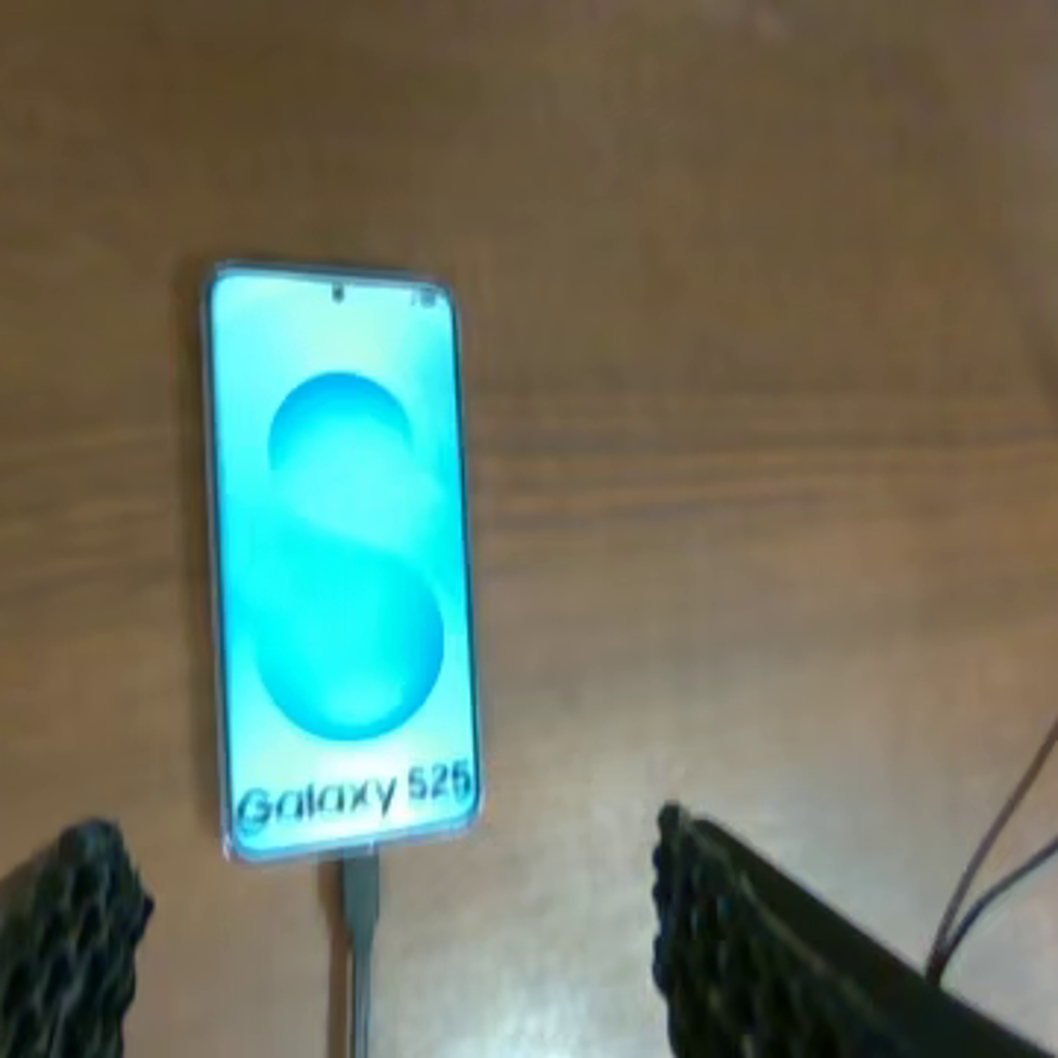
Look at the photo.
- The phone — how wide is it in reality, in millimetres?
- 68 millimeters.
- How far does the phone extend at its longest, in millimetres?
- 148 millimeters.
